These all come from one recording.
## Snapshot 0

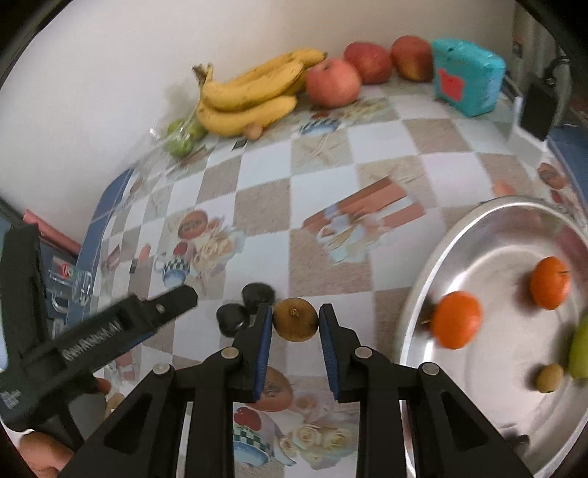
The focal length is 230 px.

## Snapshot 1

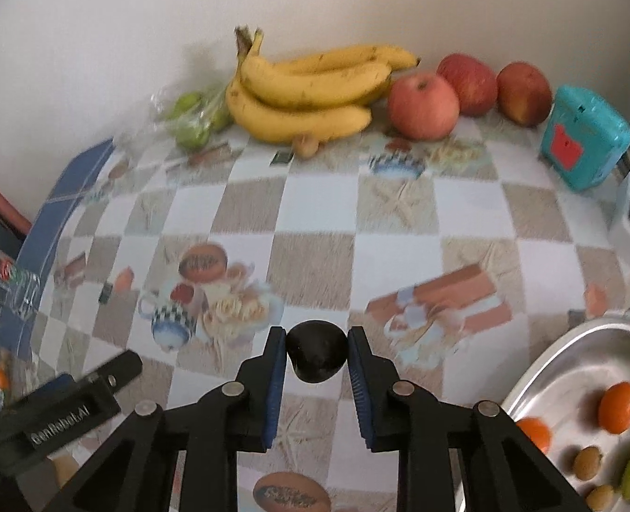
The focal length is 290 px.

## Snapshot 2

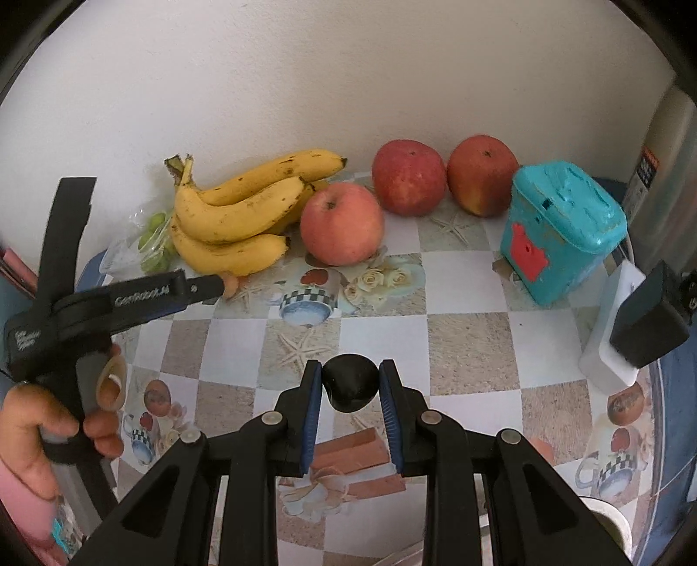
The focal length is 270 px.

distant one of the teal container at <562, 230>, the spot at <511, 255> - The spot at <511, 255>
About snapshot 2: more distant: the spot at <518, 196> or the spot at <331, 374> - The spot at <518, 196>
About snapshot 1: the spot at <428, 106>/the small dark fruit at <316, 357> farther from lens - The spot at <428, 106>
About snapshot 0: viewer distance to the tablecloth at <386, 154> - 8 inches
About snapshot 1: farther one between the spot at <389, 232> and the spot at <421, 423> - The spot at <389, 232>
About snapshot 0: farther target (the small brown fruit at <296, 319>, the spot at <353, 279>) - The spot at <353, 279>
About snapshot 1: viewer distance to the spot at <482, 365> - 6 inches
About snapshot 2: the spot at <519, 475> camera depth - 2 inches
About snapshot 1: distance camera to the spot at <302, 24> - 11 inches
